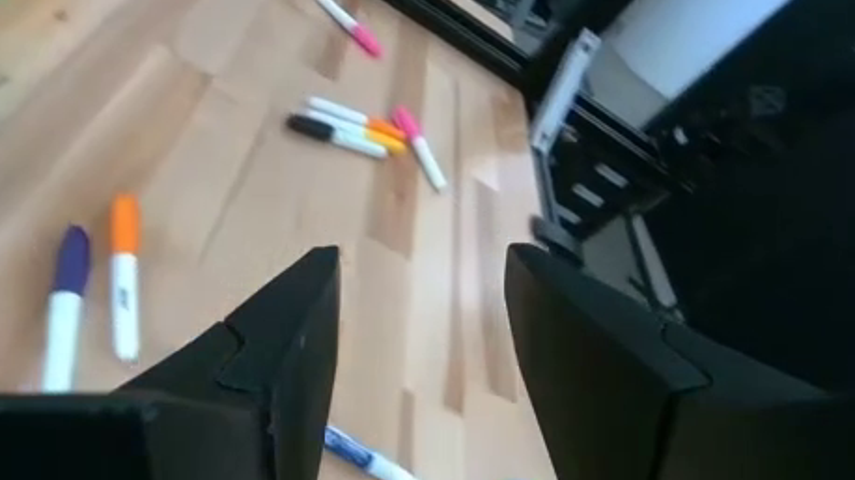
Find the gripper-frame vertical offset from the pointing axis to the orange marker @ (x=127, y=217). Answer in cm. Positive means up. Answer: -7.2
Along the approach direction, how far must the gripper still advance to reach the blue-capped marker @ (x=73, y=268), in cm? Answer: 14.3
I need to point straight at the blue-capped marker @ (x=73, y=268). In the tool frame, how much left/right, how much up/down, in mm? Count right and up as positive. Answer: [-146, -79]
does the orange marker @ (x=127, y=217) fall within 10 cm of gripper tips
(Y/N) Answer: N
